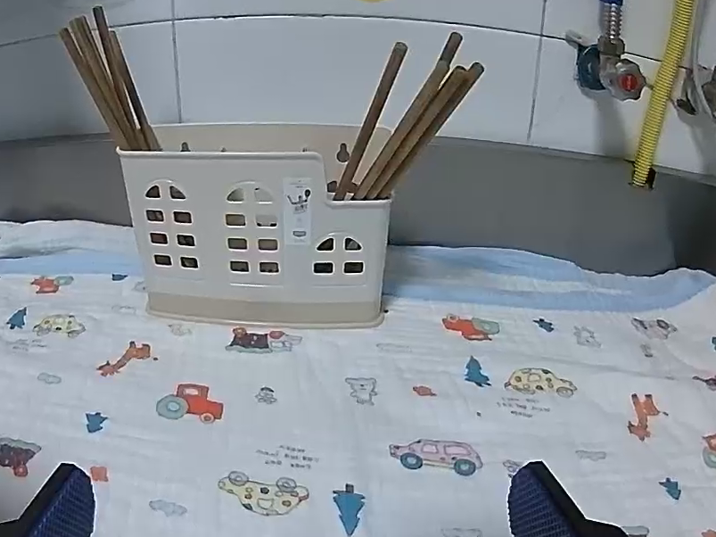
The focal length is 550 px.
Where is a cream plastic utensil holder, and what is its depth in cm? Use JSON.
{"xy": [242, 229], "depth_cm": 38.3}
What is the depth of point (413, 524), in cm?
28.2
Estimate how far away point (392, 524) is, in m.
0.282
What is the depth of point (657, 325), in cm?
42.4
